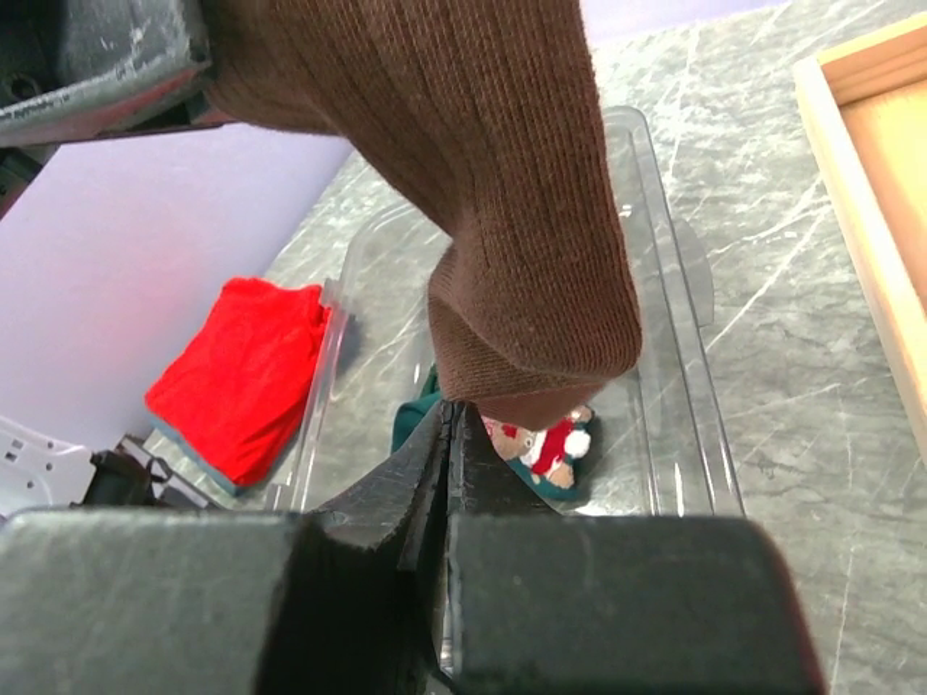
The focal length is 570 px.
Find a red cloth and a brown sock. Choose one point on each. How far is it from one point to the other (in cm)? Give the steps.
Red cloth: pixel (233, 394), depth ≈ 63.4 cm
Brown sock: pixel (465, 97), depth ≈ 9.7 cm
Offset in the image plane ≈ 28.5 cm
Depth offset = 63.4 - 9.7 = 53.7 cm
Straight-line distance = √(offset in the image plane² + depth offset²) = √(28.5² + 53.7²) = 60.8 cm
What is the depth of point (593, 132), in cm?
10.3
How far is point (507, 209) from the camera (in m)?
0.110
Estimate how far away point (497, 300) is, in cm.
12.2
